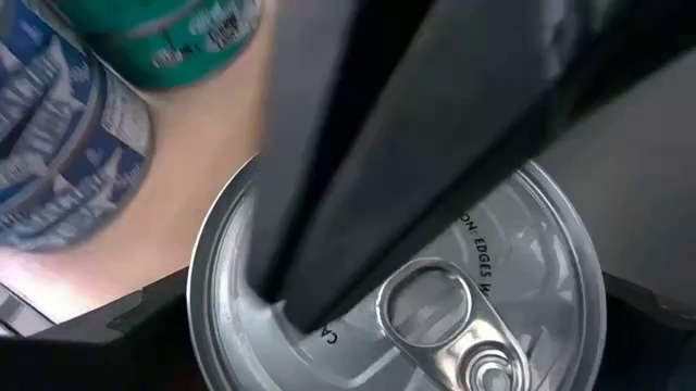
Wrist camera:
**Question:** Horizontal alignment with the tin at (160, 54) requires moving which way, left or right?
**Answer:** left

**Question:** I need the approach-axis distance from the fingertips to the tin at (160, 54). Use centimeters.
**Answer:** ~6.8 centimeters

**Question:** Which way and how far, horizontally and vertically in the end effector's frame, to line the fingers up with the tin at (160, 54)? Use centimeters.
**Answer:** 9.4 centimeters left; 6.3 centimeters up

